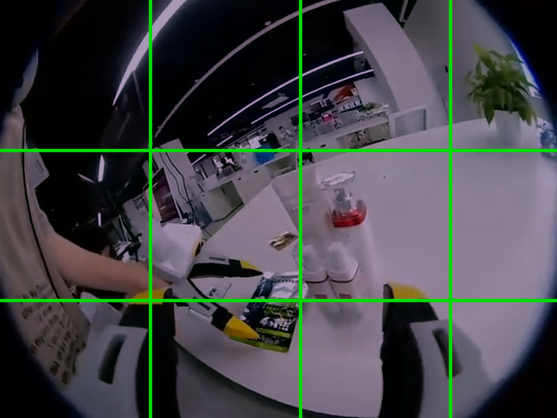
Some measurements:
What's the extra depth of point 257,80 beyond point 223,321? Roughly 323 centimetres.
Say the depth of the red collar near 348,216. Roughly 18 centimetres.
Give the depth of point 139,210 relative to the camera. Roughly 423 centimetres.
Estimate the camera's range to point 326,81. Roughly 439 centimetres.
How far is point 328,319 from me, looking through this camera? Roughly 21 centimetres.
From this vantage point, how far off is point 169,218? Roughly 72 centimetres.
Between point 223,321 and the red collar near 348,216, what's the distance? Roughly 20 centimetres.
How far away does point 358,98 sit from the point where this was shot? Roughly 442 centimetres.
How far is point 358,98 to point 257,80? Roughly 312 centimetres.
